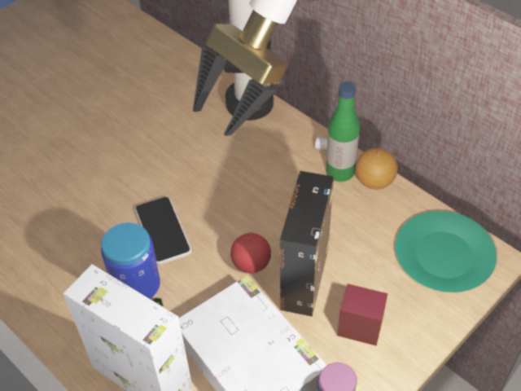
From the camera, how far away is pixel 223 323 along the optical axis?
4.236 feet

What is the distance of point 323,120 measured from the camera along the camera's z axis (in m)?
2.002

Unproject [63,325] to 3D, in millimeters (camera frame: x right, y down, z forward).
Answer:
(-348, 230, 1366)

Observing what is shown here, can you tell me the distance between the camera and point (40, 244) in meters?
1.481

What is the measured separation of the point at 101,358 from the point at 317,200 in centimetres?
43.1

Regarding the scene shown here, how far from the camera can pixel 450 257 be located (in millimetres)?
1434

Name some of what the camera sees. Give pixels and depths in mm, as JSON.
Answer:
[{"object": "box", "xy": [305, 243], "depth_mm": 1206}, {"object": "plate", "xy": [445, 252], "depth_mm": 1442}]

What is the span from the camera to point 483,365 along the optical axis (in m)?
2.136

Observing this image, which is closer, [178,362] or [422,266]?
[178,362]

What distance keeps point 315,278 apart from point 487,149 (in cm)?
57.2

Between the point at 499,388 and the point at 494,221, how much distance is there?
2.091 feet

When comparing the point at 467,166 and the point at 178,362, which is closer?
the point at 178,362

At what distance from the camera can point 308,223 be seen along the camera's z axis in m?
1.230

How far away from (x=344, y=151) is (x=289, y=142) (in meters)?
0.179

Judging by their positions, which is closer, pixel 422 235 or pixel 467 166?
pixel 422 235

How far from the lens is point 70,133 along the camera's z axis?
1.669 m

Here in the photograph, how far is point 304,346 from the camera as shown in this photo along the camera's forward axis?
49.61 inches

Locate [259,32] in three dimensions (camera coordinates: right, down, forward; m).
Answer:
(-0.002, -0.246, 1.163)
